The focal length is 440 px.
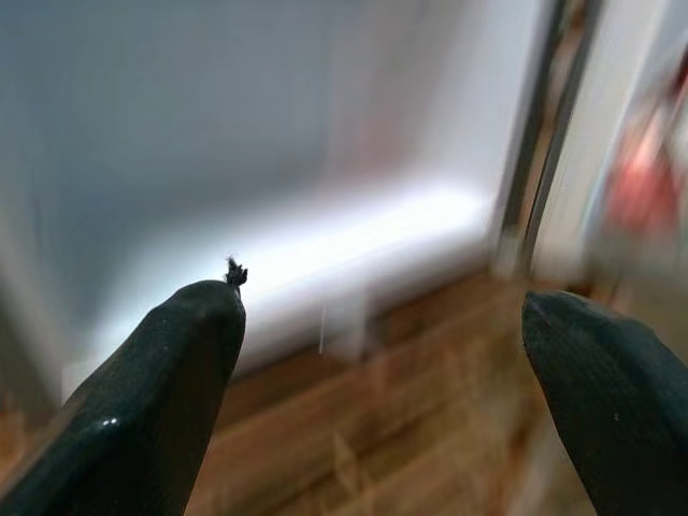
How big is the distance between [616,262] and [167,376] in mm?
352

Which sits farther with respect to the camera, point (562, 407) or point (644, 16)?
point (644, 16)

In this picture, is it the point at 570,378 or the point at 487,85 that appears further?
the point at 487,85

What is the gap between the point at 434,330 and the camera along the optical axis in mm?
361

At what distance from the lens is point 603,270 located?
33.8 centimetres

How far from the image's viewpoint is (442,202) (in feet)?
1.421

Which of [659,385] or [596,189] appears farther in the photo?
[596,189]

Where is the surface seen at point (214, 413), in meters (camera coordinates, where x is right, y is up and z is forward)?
(-0.026, -0.030, 0.086)

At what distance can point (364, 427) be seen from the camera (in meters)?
0.311

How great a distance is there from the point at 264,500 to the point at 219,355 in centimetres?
23.3

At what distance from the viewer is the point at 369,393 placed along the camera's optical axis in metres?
0.324

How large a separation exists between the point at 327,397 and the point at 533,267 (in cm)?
21.3

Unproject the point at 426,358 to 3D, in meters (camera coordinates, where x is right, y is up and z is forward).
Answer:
(0.063, -0.079, 0.347)

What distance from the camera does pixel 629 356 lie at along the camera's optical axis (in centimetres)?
6.7

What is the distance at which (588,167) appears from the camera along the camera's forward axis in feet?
1.039

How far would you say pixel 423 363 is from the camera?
0.345m

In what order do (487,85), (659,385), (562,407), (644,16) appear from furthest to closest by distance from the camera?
1. (487,85)
2. (644,16)
3. (562,407)
4. (659,385)

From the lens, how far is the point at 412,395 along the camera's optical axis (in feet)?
1.085

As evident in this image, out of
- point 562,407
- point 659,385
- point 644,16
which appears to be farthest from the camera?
point 644,16

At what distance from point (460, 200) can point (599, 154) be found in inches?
5.22

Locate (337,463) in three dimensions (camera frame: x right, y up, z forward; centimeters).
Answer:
(-0.7, -13.9, 29.4)

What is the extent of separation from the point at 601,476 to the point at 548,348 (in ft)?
0.080

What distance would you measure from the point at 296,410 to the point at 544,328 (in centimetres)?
24.6
